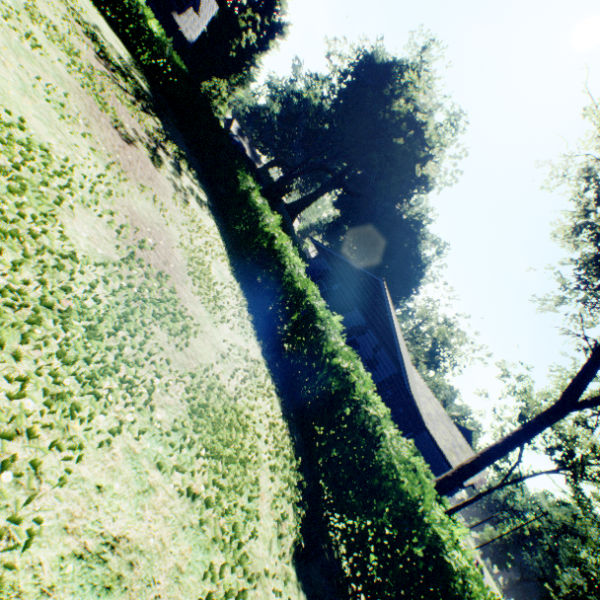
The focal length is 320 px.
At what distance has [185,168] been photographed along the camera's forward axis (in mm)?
14743

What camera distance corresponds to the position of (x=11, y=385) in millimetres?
2790

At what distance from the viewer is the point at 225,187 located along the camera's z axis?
63.3 ft

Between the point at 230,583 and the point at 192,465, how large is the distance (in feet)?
4.90

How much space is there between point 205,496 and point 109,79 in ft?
46.8

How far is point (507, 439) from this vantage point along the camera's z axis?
13068mm

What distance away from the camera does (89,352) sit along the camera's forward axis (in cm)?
373

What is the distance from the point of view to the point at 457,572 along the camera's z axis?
6899 mm

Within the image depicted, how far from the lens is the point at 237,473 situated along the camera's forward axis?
16.7 ft

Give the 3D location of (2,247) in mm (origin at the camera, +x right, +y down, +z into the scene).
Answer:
(-3166, -562, 3415)

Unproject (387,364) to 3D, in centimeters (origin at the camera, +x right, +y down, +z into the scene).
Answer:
(474, 350, 1698)

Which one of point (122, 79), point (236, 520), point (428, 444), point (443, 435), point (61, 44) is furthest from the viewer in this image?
point (428, 444)

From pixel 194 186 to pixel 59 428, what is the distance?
536 inches

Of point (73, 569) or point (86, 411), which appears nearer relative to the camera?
point (73, 569)

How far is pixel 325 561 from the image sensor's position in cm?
787

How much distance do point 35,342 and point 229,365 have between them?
417 centimetres

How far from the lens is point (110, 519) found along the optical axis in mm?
2962

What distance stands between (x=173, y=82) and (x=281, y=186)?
481 inches

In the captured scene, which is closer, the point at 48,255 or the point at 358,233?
the point at 48,255

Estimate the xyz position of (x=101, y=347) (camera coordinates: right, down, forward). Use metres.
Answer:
(-2.43, 0.59, 3.90)

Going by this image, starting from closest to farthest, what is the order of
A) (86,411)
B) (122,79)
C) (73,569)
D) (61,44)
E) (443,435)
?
(73,569), (86,411), (61,44), (122,79), (443,435)

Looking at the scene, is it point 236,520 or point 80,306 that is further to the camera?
point 236,520

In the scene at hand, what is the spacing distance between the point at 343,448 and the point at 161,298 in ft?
20.3
